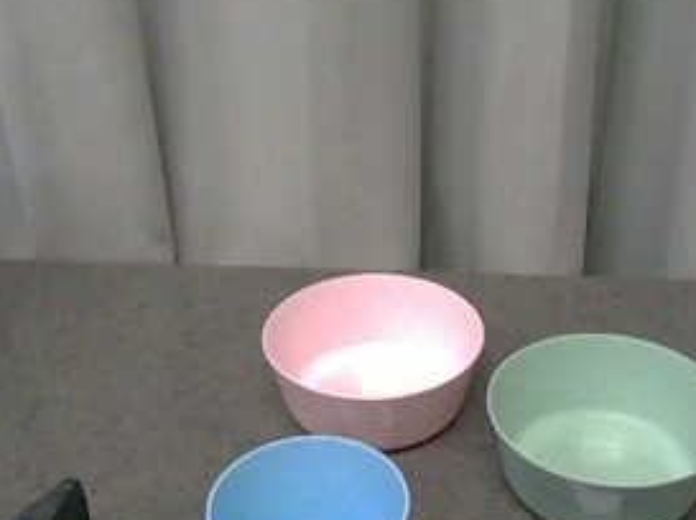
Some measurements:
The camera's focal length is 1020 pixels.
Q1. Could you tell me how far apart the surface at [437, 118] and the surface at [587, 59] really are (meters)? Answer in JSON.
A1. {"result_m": 0.110}

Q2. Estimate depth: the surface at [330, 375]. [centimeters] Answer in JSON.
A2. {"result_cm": 59.5}

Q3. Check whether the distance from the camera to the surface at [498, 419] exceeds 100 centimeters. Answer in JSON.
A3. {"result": false}

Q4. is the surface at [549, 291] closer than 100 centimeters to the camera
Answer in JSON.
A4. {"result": true}

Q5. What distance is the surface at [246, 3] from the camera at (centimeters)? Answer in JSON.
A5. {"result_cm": 62.6}

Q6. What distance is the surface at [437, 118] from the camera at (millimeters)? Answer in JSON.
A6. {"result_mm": 685}

